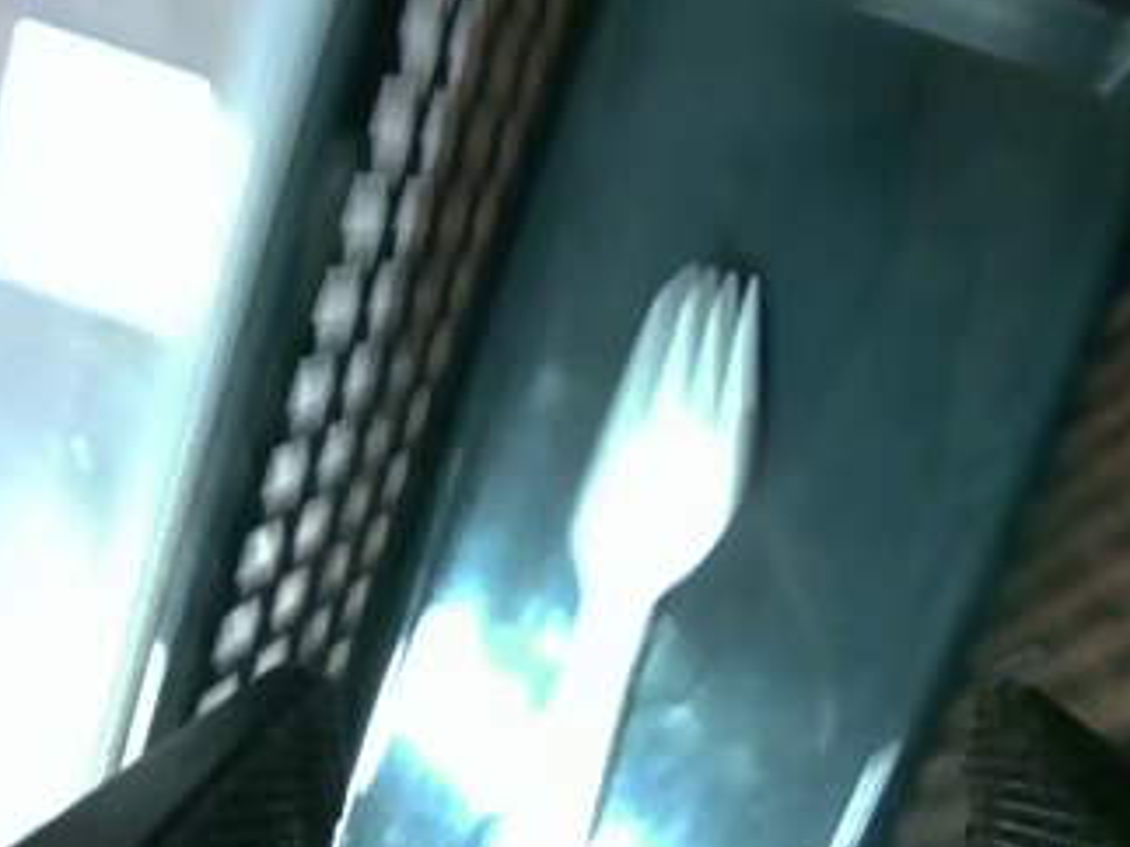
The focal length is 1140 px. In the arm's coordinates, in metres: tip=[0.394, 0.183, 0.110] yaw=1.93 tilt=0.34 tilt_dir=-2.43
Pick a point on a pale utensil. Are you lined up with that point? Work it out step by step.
Pale utensil: at (662, 491)
Going straight down, the gripper lands at: (725, 473)
Offset right in the image ≈ -0.011 m
Offset up in the image ≈ -0.003 m
Image right, in the arm's axes = (cos(yaw), sin(yaw)) = (cos(1.93), sin(1.93)) = (-0.352, 0.936)
Image up, in the arm's axes = (-sin(yaw), cos(yaw)) = (-0.936, -0.352)
Move = offset right × image right + offset up × image up = -0.011 × (-0.352, 0.936) + (-0.003) × (-0.936, -0.352) = (0.007, -0.009) m
New position = tip + move = (0.394, 0.183) + (0.007, -0.009) = (0.401, 0.174) m
Length of the move = √(0.007² + (-0.009)²) = 0.011 m
Lined up (within 0.02 m)? 0.011 < 0.02, so yes
